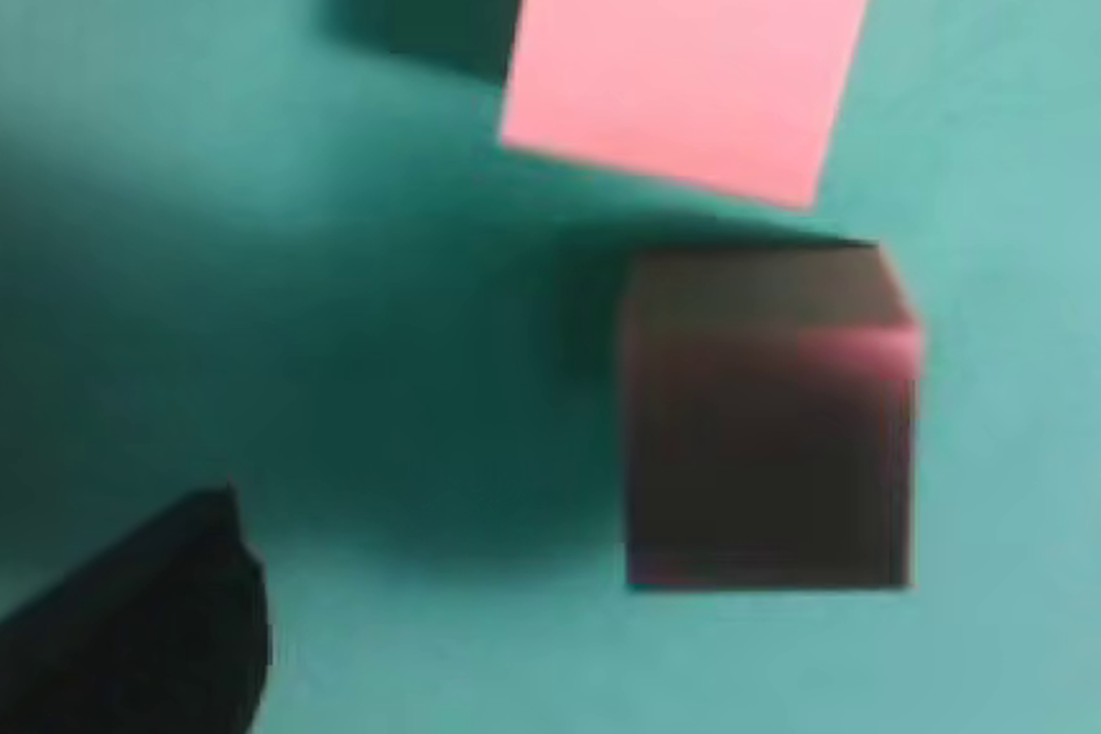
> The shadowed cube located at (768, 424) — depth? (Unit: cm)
12.3 cm
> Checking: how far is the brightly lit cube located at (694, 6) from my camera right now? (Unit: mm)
110 mm
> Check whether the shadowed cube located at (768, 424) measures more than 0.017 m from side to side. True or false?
True
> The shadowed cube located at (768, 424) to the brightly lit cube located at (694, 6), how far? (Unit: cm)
4.2 cm
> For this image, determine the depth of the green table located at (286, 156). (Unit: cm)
14.4 cm
